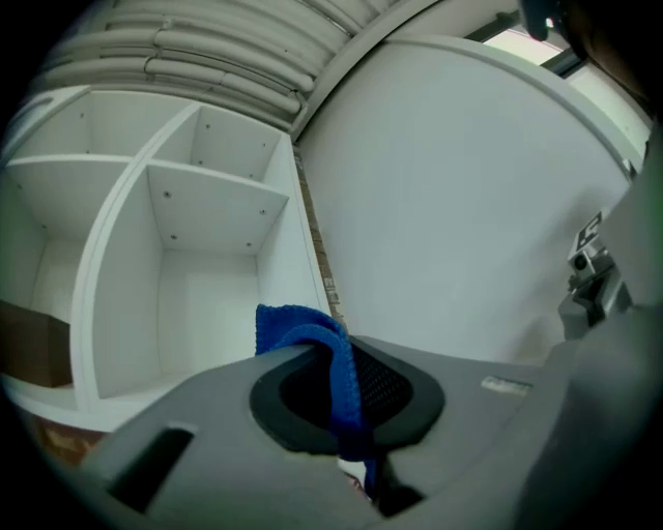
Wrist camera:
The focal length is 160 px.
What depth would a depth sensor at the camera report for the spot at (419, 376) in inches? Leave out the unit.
2.1
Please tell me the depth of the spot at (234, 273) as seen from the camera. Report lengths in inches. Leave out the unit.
14.9
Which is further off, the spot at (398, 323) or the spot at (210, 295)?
spot at (398, 323)
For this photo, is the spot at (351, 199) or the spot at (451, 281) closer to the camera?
spot at (451, 281)
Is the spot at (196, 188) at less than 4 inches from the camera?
no
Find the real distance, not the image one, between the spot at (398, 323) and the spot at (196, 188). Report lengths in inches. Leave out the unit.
24.1
